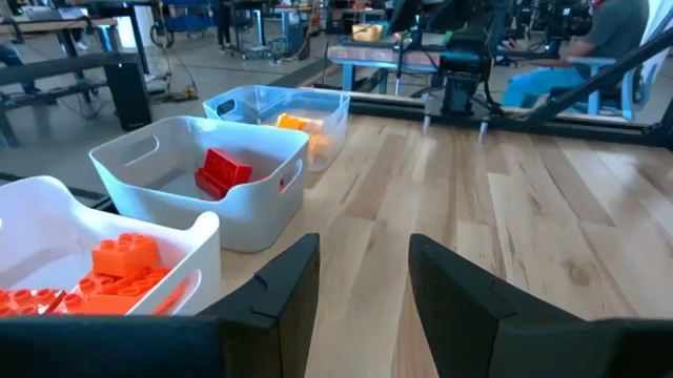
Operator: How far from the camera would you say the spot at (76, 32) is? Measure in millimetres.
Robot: 3078 millimetres from the camera.
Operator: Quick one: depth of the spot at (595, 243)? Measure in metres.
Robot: Around 0.350 metres.
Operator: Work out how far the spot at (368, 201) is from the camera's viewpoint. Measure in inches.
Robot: It's about 16.3 inches away.
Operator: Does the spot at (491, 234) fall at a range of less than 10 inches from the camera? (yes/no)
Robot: No
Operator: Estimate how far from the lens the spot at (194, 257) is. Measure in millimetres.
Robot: About 206 millimetres from the camera.
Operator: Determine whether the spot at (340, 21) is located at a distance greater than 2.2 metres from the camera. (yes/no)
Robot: Yes
